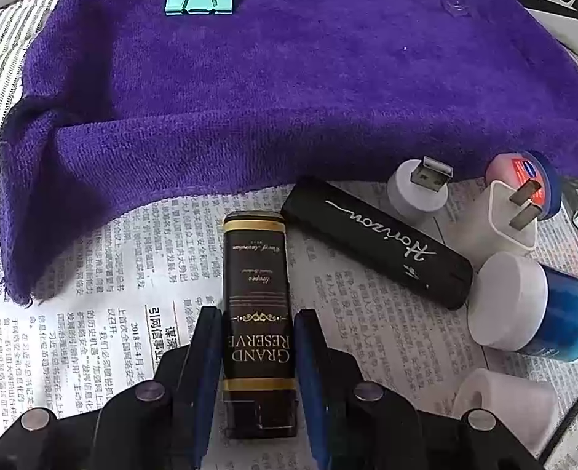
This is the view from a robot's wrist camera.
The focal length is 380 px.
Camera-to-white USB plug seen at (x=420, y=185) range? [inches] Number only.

5.3

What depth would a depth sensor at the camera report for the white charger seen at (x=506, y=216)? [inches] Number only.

5.1

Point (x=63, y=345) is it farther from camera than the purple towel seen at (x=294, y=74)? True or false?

False

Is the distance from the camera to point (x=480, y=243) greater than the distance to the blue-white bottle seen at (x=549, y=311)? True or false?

True

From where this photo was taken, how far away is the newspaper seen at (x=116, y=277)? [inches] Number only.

5.0

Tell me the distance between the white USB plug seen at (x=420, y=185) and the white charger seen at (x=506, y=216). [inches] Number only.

1.5

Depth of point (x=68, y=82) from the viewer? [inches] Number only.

5.0

